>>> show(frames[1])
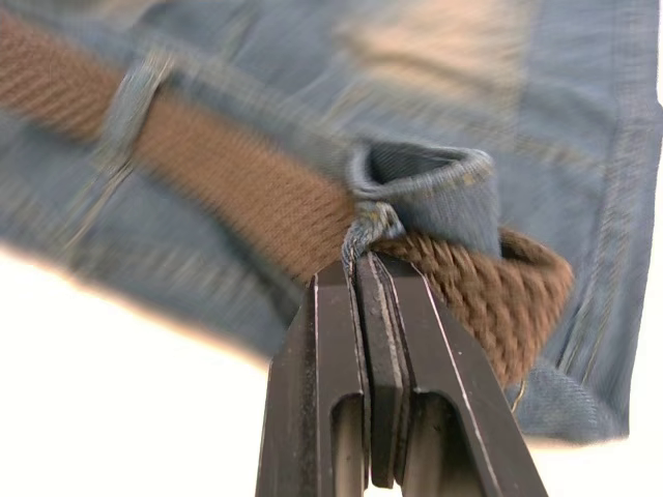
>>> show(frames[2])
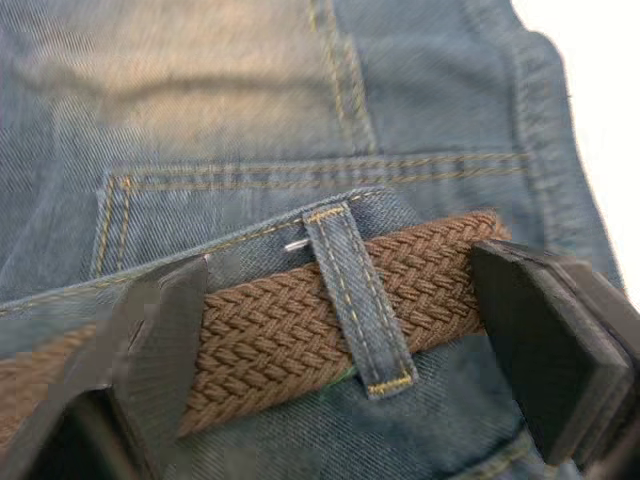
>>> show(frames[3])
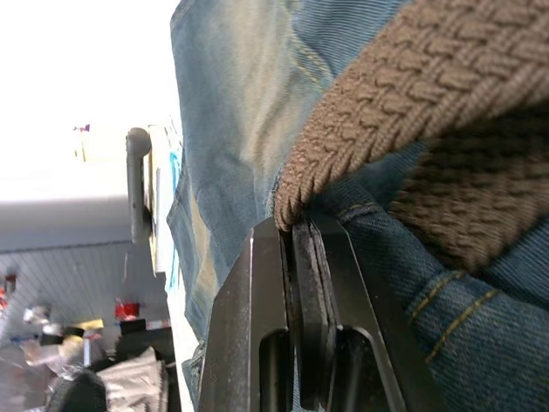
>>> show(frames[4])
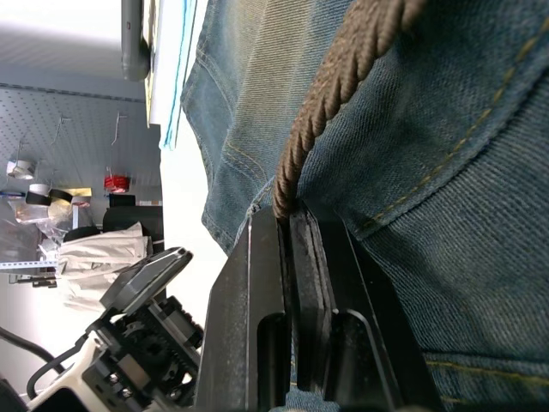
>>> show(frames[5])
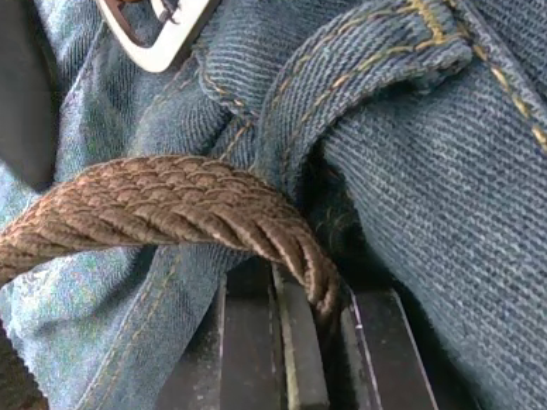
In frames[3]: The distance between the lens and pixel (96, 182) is 94.4cm.
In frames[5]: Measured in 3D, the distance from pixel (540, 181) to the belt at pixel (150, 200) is 5.0cm.
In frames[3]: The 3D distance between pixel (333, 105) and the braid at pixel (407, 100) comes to 1.7cm.
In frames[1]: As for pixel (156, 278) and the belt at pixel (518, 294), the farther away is pixel (156, 278).
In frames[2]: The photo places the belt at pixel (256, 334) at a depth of 9.4cm.
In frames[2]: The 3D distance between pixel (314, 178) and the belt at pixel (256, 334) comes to 5.5cm.
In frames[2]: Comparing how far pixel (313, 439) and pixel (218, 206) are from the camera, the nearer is pixel (313, 439).
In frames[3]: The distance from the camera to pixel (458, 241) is 8.3cm.
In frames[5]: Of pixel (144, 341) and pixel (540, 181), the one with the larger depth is pixel (144, 341).
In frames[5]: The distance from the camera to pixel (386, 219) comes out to 7.8cm.
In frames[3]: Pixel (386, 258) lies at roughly 8.8cm from the camera.
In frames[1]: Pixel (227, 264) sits 14.0cm from the camera.
